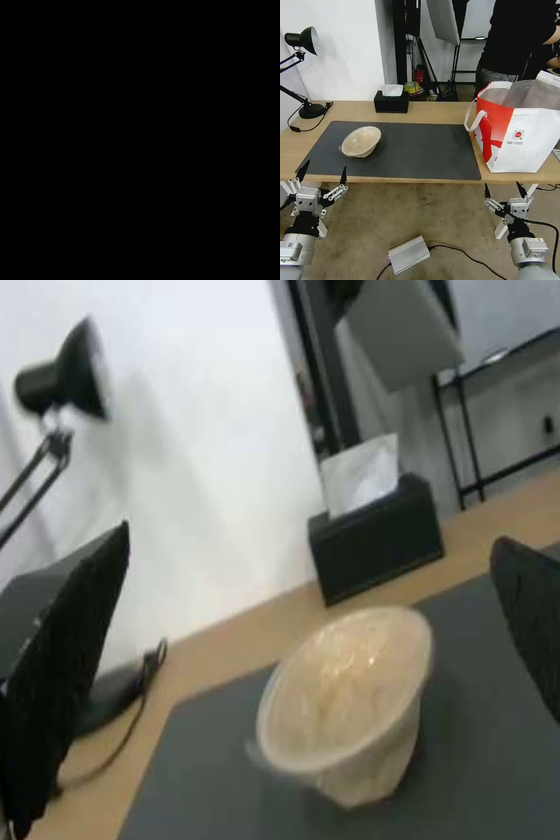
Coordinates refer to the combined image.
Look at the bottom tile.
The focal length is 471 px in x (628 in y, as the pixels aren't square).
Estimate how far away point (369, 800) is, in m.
0.372
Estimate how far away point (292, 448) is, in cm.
86.0
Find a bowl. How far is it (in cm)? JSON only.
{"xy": [345, 701], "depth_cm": 44.9}
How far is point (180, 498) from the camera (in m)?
0.879
